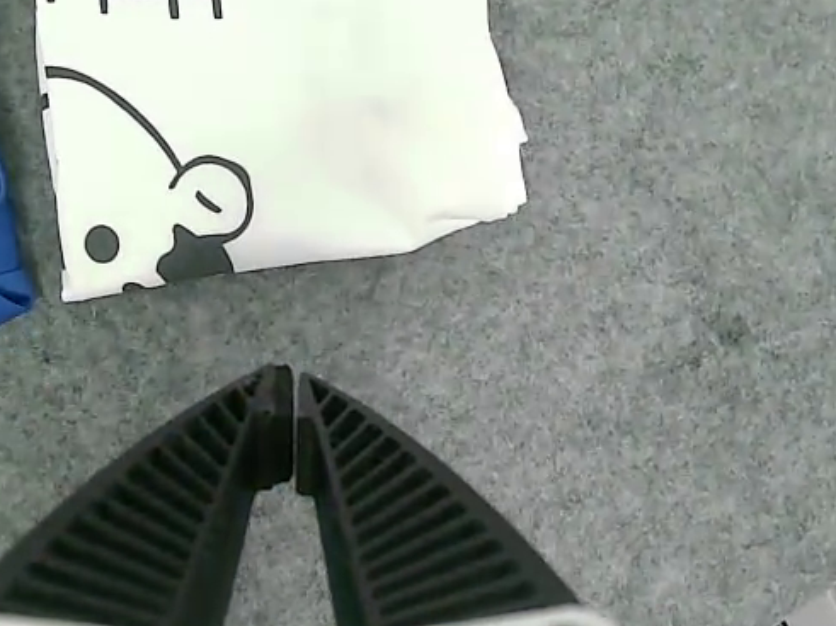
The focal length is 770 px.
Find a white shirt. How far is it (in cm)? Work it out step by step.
Location: (280, 60)
Edges: (39, 79), (489, 29)
Size in the image = √((489 - 39)² + (79 - 29)²) = 453 px
Actual size ≈ 13.8 cm
Depth = focal length × actual size / size in the image = 770 × 13.8 / 453 = 23.5 cm
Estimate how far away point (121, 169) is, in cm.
23.0
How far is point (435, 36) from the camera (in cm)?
24.5
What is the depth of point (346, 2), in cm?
24.7
